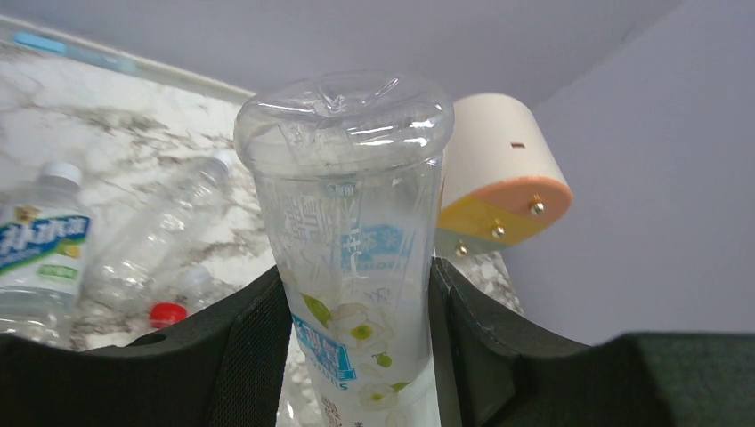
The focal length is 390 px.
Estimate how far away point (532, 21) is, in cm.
63.2
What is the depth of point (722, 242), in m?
0.619
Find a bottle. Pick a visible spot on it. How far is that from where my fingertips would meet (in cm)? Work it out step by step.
Where the fingertips would meet: pixel (361, 266), depth ≈ 14.9 cm
Bottle: pixel (166, 226), depth ≈ 43.0 cm
Ahead = object depth - fingertip depth = 43.0 - 14.9 = 28.1 cm
Right of the fingertips ≈ -23.3 cm
Down from the fingertips ≈ -1.0 cm
Total distance = √(ahead² + right² + down²) = √(28.1² + (-23.3)² + (-1.0)²) = 36.5 cm
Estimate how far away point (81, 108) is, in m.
0.431
